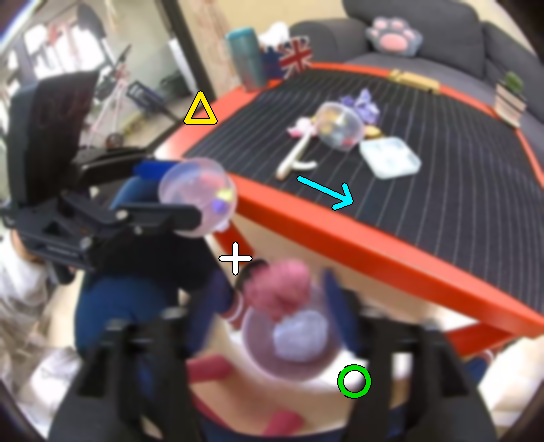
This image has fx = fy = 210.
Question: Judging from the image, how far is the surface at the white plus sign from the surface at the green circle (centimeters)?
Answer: I'd say 53.4 cm.

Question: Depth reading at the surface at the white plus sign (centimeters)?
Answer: I'd estimate 67.5 cm.

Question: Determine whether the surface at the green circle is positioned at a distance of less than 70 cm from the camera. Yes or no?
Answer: yes

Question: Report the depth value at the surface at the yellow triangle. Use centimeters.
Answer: About 140.1 cm.

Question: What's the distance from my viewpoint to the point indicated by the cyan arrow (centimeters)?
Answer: I'd say 18.1 cm.

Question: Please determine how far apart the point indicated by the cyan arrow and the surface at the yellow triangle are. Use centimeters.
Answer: Straight line: 161.7 cm.

